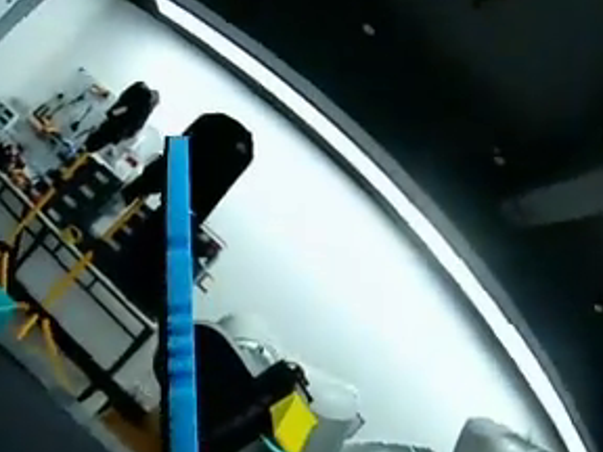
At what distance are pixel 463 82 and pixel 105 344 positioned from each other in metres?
3.222

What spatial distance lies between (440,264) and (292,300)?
1.211 m

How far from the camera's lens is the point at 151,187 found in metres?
1.976

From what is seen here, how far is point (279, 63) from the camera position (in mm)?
3015

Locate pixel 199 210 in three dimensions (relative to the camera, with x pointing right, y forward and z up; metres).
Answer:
(-0.519, 2.245, 0.085)

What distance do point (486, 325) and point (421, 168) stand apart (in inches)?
55.49

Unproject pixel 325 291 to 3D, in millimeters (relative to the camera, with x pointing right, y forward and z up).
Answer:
(182, 3241, -477)

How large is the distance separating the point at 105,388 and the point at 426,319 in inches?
98.30

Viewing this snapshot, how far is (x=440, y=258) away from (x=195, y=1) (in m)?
2.607

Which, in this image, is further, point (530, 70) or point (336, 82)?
point (336, 82)

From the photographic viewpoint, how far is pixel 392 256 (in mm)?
3392

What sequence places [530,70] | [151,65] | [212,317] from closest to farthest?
[530,70], [212,317], [151,65]

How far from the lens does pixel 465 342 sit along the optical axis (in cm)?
340.8

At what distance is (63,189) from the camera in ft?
8.428

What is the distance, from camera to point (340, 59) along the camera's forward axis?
10.550 feet

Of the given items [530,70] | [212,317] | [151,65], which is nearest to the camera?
[530,70]

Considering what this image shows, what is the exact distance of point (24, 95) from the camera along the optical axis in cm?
304.8

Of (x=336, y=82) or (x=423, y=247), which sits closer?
(x=336, y=82)

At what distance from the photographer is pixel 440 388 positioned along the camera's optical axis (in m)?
3.311

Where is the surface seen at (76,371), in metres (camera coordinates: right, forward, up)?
(-1.612, 2.776, -1.041)

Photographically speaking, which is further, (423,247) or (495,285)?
(423,247)

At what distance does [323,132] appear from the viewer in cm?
319.1

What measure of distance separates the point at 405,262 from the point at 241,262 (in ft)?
4.166
